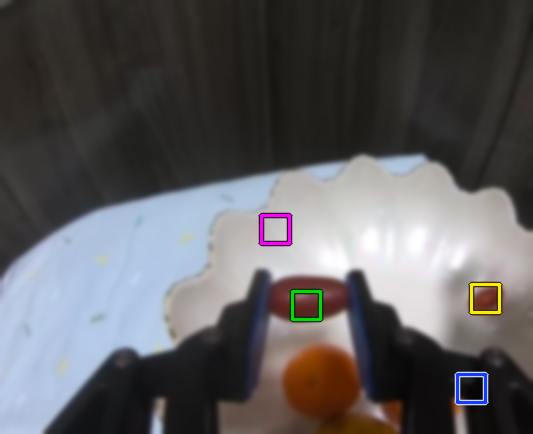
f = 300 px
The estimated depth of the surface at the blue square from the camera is 53 mm.
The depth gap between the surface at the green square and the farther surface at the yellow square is 76 mm.
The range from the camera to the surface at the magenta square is 221 mm.
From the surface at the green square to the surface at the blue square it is 66 mm.
